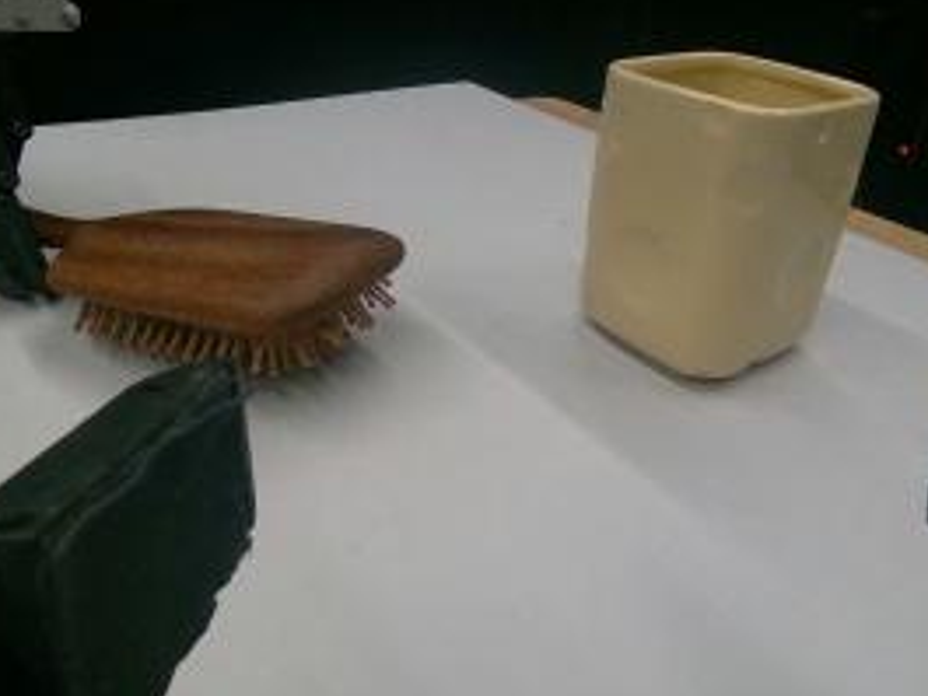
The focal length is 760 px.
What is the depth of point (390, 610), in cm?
20.2
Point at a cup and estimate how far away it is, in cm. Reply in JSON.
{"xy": [726, 211], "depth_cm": 25.9}
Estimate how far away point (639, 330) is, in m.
0.306
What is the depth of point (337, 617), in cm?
19.9
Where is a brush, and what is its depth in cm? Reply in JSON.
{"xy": [222, 278], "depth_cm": 26.5}
